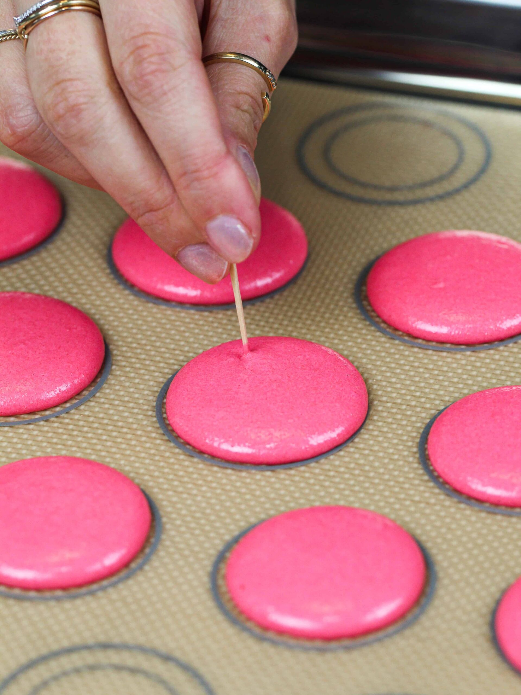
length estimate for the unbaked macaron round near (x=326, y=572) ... 1.4 inches
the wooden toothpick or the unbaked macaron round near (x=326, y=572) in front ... the unbaked macaron round
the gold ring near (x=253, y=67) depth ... 11.2 inches
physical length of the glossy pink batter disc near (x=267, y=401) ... 1.6 inches
